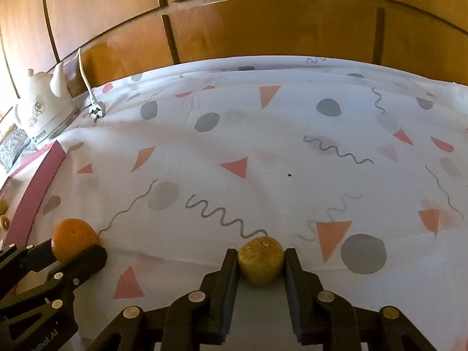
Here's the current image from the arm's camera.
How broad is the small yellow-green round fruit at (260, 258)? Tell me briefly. Edge to edge, the small yellow-green round fruit at (260, 258) spans 2.3 centimeters.
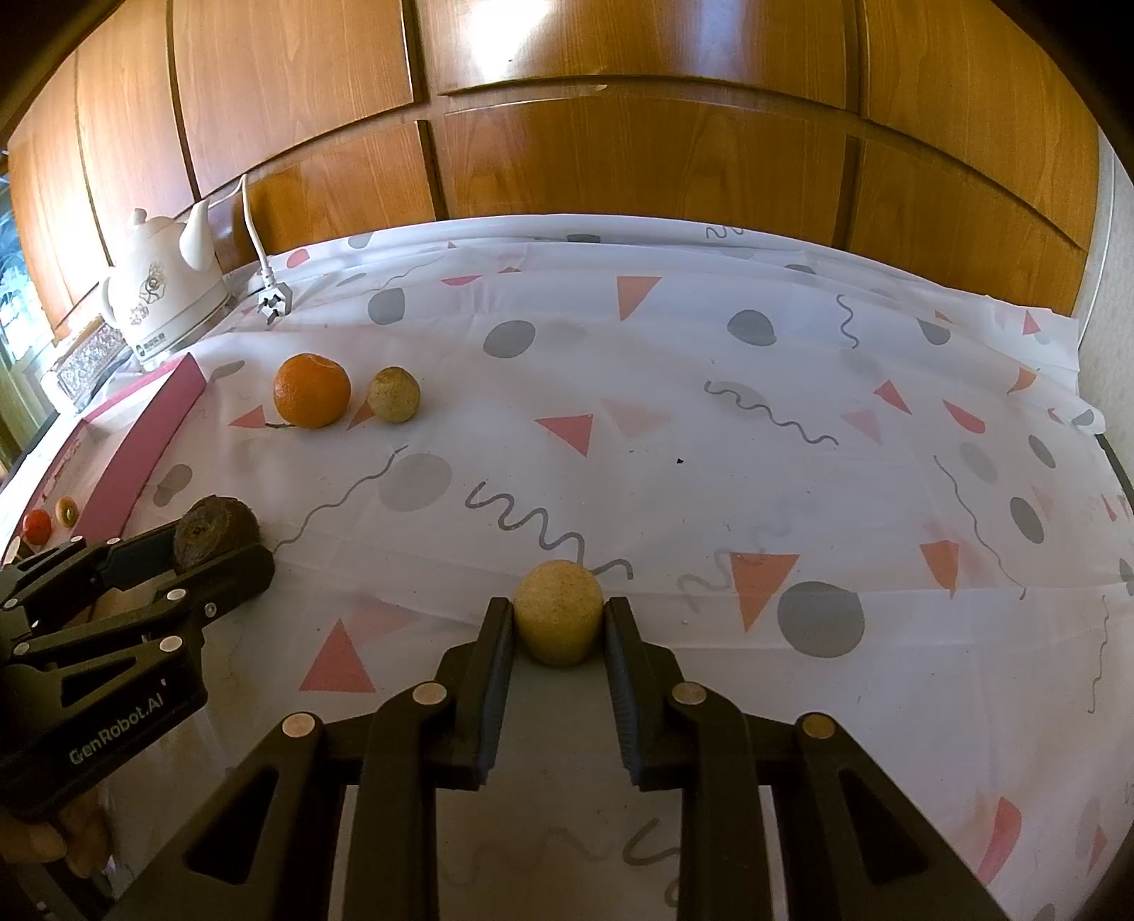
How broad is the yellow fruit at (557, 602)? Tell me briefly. Edge to edge, the yellow fruit at (557, 602) spans 2.3 centimeters.
